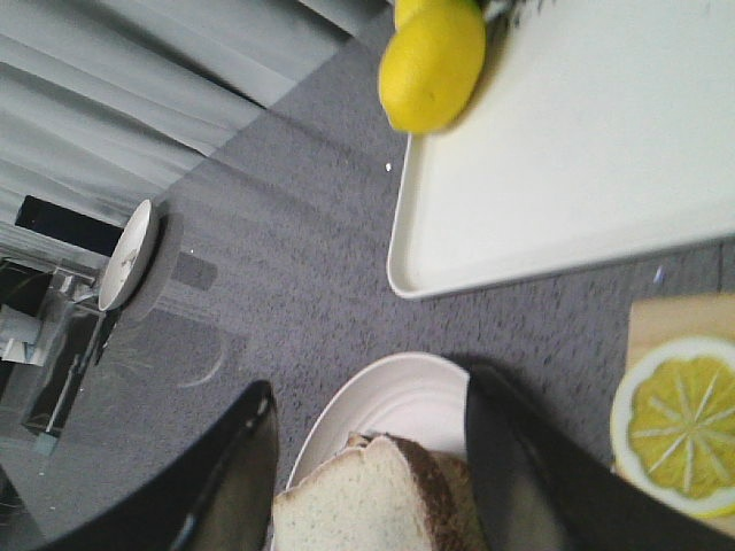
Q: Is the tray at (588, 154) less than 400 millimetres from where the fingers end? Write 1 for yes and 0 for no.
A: 1
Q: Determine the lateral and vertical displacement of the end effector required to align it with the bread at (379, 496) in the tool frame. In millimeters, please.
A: 3 millimetres right and 103 millimetres down.
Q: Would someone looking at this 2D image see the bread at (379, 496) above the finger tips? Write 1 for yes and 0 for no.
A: 0.
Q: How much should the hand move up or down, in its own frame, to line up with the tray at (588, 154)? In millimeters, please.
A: 20 millimetres up.
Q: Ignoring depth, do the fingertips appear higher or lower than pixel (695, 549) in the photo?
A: Higher.
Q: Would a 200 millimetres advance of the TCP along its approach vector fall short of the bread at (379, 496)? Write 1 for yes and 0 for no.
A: 0
